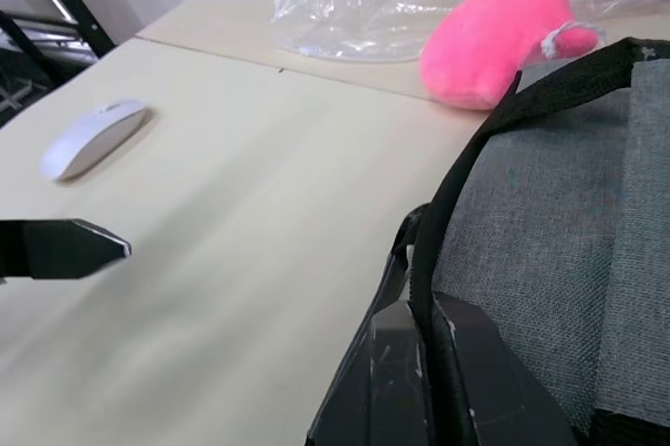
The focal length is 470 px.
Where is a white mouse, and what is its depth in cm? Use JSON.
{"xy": [100, 132], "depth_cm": 41.0}
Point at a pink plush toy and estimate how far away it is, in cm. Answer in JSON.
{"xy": [487, 40], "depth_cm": 28.4}
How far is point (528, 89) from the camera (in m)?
0.15
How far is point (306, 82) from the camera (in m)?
0.39
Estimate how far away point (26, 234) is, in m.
0.18
